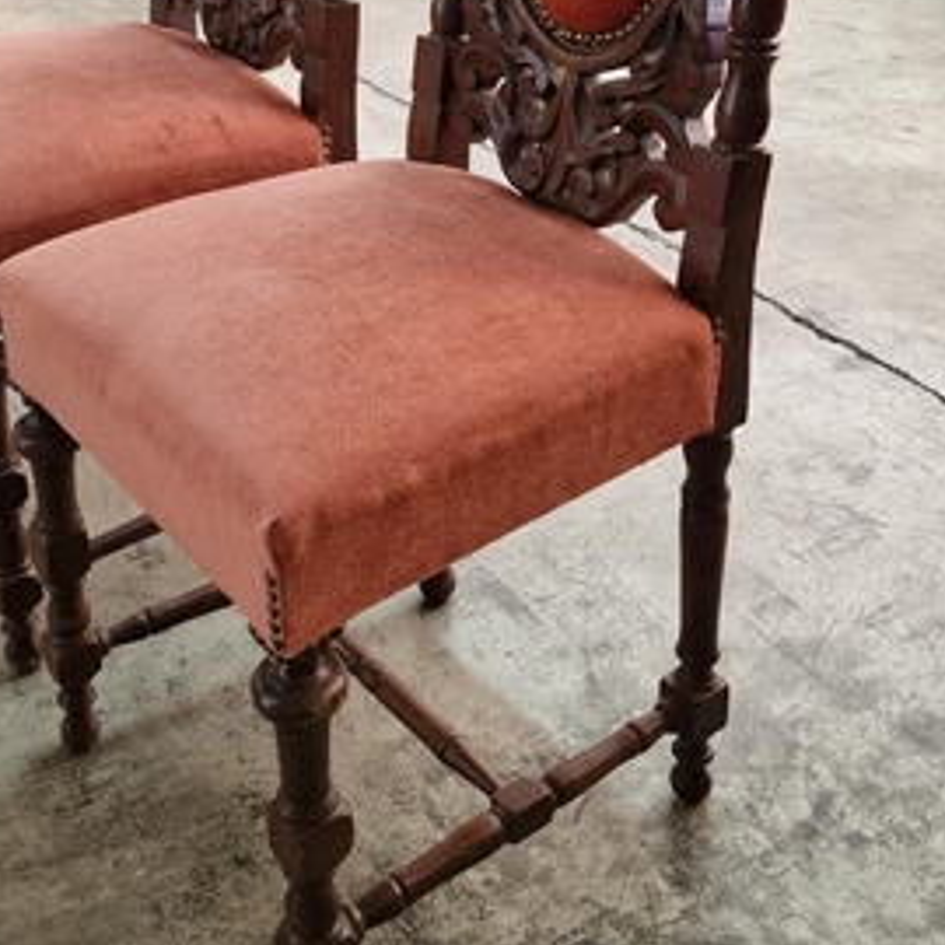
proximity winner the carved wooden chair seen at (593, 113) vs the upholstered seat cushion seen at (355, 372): upholstered seat cushion
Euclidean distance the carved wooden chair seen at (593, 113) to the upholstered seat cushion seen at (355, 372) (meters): 0.327
